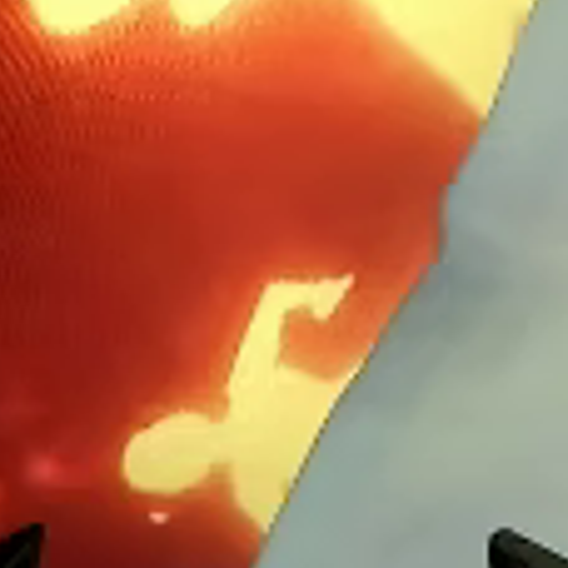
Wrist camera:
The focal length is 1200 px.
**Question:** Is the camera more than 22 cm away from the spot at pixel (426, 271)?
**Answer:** yes

